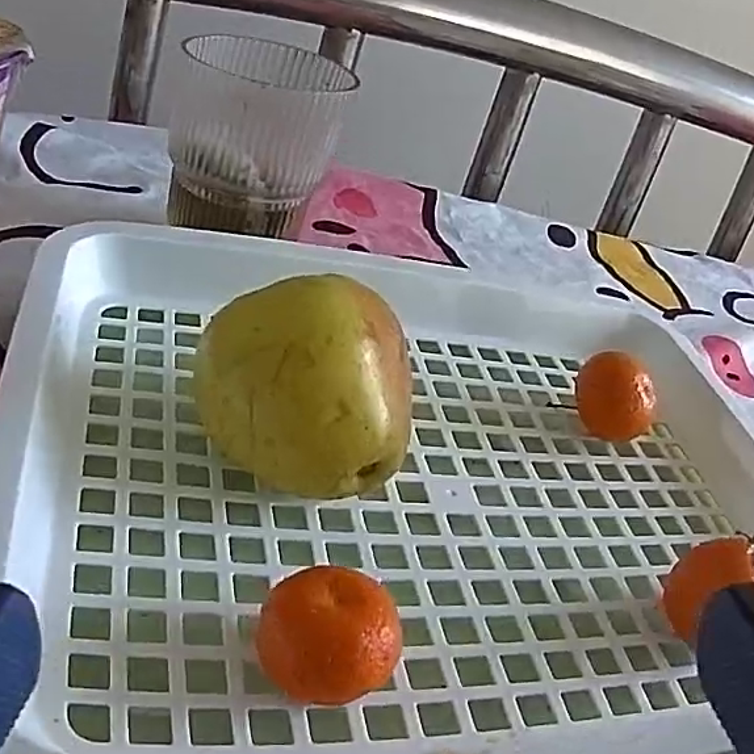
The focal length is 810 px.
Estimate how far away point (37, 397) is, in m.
0.236
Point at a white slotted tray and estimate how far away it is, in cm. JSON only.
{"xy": [520, 540], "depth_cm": 28.0}
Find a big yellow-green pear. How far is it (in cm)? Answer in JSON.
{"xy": [301, 368], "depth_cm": 23.4}
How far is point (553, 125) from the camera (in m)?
1.678
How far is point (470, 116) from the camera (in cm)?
164.2
